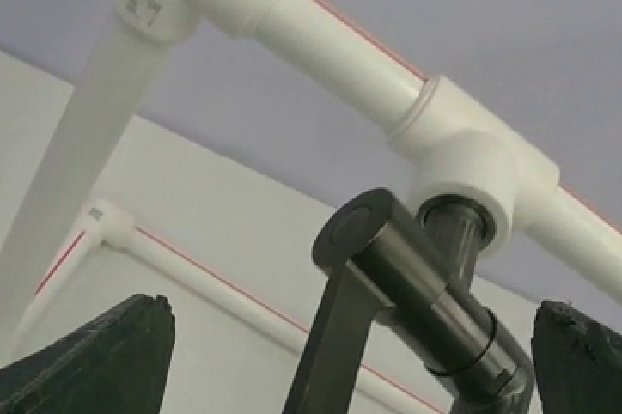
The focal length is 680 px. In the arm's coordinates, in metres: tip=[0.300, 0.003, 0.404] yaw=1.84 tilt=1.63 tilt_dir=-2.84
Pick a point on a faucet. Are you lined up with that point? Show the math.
Faucet: at (401, 270)
Spot straight below the gripper: (303, 357)
Error right in the image: about 0.023 m
Error up in the image: about 0.031 m
Image right, in the arm's axes = (cos(yaw), sin(yaw)) = (cos(1.84), sin(1.84)) = (-0.266, 0.964)
Image up, in the arm's axes = (-sin(yaw), cos(yaw)) = (-0.964, -0.266)
Move = error right * image right + error up * image up = 0.023 * (-0.266, 0.964) + 0.031 * (-0.964, -0.266) = (-0.036, 0.014) m
Goal = tip + move = (0.300, 0.003) + (-0.036, 0.014) = (0.264, 0.017) m
Distance to move = sqrt((-0.036)^2 + 0.014^2) = 0.039 m
Lined up (within 0.02 m)? 0.039 >= 0.02, so no
